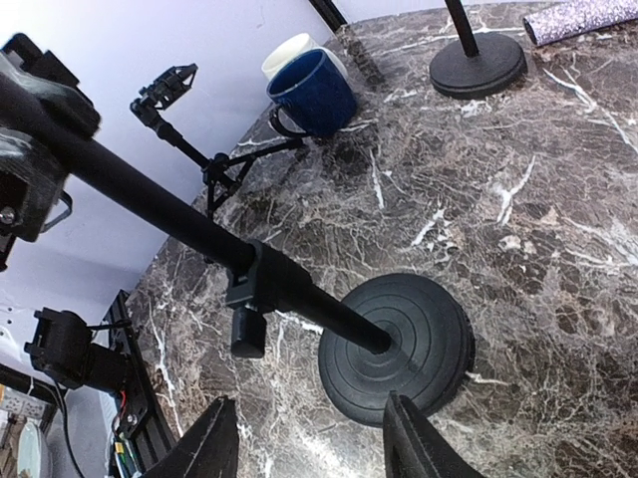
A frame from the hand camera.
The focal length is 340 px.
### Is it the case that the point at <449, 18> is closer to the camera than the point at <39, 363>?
Nope.

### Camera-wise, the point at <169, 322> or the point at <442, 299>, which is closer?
The point at <442, 299>.

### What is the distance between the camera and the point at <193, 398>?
12.7 in.

